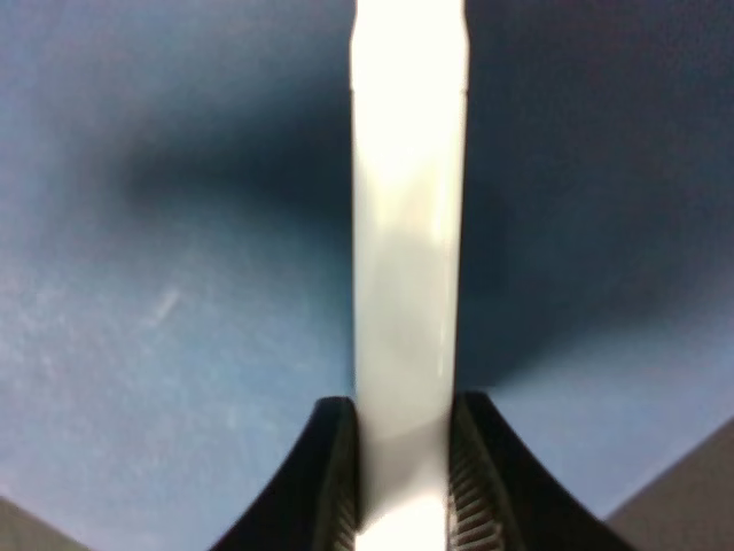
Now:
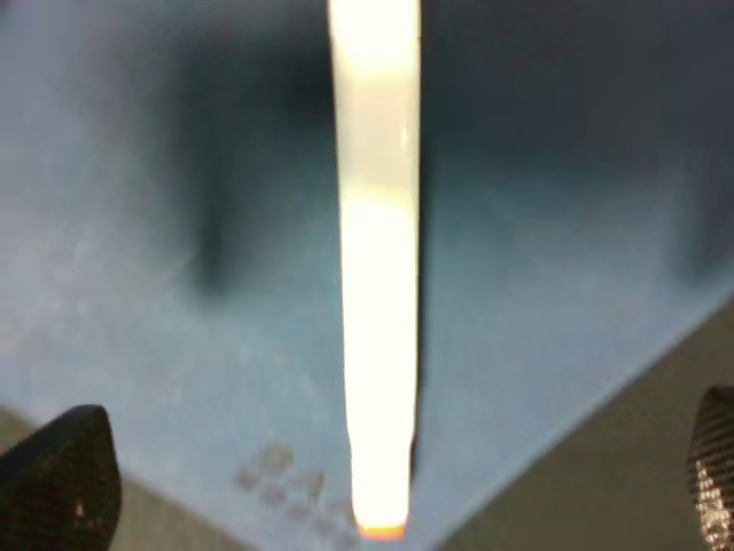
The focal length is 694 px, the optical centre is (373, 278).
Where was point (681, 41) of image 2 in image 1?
out of view
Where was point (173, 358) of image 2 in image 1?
[138, 426]
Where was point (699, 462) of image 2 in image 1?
on the gripper
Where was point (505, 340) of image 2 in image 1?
[523, 408]
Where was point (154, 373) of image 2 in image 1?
[116, 443]
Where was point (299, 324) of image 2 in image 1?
[284, 389]
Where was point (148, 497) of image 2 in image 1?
on the gripper
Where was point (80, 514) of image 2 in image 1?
on the gripper
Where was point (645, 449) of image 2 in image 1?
on the gripper
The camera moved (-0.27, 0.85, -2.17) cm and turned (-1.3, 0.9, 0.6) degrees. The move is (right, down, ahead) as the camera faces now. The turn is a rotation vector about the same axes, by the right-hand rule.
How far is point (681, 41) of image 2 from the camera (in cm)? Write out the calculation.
Match in image 1: out of view, so can't triangulate
Estimated depth ≈ 13.8 cm
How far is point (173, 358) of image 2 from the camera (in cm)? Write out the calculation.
Match in image 1: (138, 426)
Lens distortion: small
With the camera's turn undone = (138, 426) rotated by (1.3, -0.9, -0.6) degrees = (128, 413)
Parallax in y = 413 - 358 = 55 px
Pixels from centre = 413 - 278 = 135 px
Depth = (focal length · move down - pixels from centre · move ahead) / parallax = (694 · 0.85 - 135 · (-2.17)) / 55 = (589.9 - (-292.95)) / 55 = 882.85 / 55 = 16.1 cm
